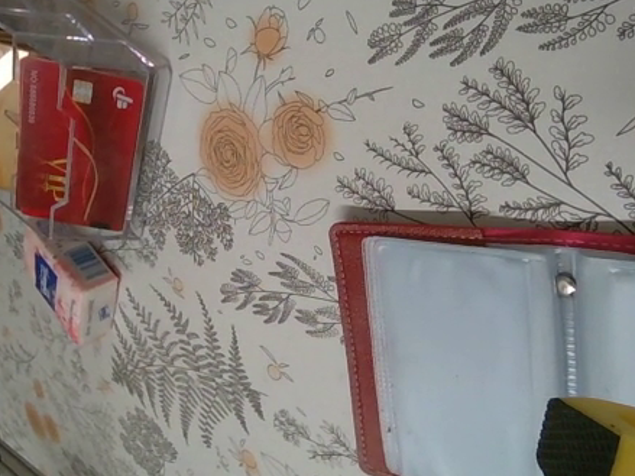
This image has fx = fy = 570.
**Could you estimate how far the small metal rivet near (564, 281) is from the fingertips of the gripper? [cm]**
The small metal rivet near (564, 281) is 10.3 centimetres away.

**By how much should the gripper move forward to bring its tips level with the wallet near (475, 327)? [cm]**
7.4 centimetres more.

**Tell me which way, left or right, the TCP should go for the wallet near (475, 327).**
It's right for the wallet near (475, 327).

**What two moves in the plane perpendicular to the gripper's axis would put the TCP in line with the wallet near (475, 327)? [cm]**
The sideways and vertical offset from the gripper's axis to the wallet near (475, 327) is 6.6 centimetres right and 3.5 centimetres down.

